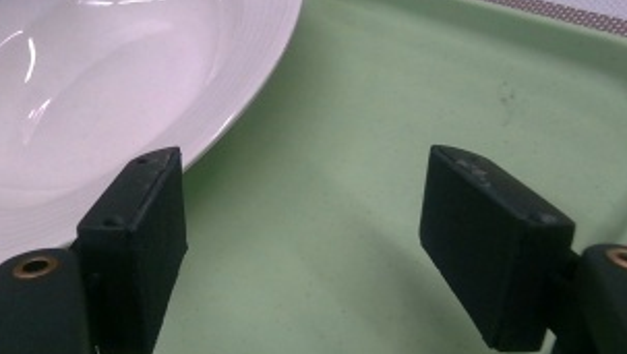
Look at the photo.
[request] Distance from camera: which is greater, point (367, 131) or point (166, 100)?
[reply] Point (166, 100), it's more distant.
[request] Distance from camera: which is greater, point (168, 197) or point (160, 52)?
[reply] Point (160, 52), it's more distant.
[request] Distance from camera: which is greater, point (143, 201) or point (574, 73)?
[reply] Point (574, 73), it's more distant.
[request] Depth of point (508, 332) from the viewer in cm?
[reply] Roughly 8.2 centimeters.
